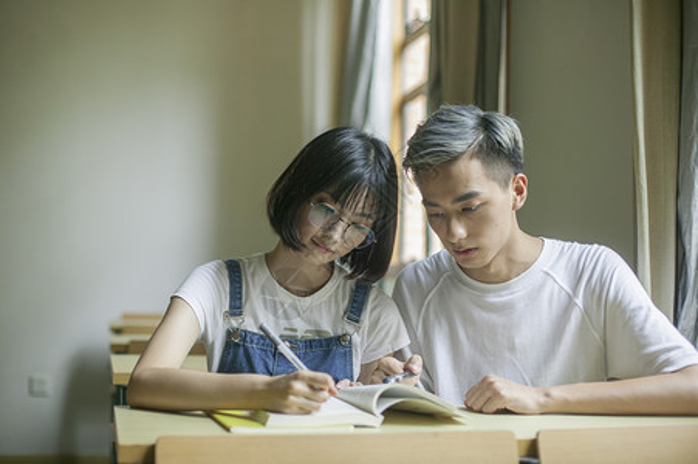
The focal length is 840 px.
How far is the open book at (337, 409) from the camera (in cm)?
129.7
